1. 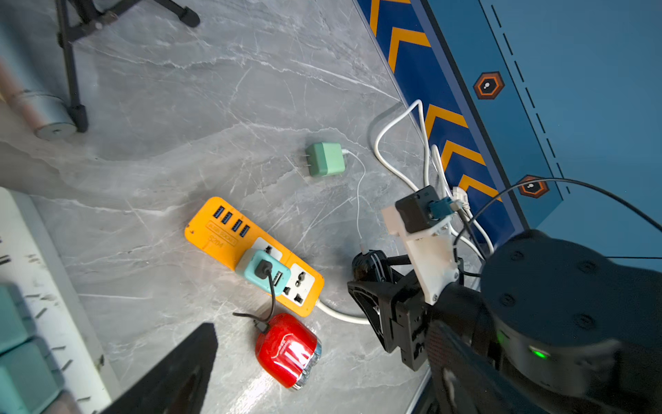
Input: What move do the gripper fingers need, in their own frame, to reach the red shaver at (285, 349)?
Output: Left: 40 mm / down: 154 mm / forward: 92 mm.
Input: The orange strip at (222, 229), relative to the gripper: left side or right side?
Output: Left.
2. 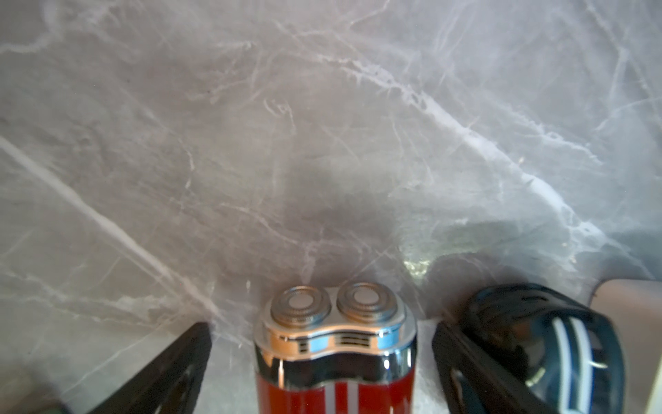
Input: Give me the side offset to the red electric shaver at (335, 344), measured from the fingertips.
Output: Right: 3 mm.
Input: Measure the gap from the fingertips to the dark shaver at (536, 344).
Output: About 73 mm.
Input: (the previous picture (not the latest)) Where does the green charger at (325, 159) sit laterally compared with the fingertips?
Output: Right: 2 mm.
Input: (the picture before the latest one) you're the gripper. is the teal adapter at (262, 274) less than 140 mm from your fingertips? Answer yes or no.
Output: Yes.
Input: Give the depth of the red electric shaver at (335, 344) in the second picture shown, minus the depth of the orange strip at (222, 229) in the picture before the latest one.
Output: -165 mm.
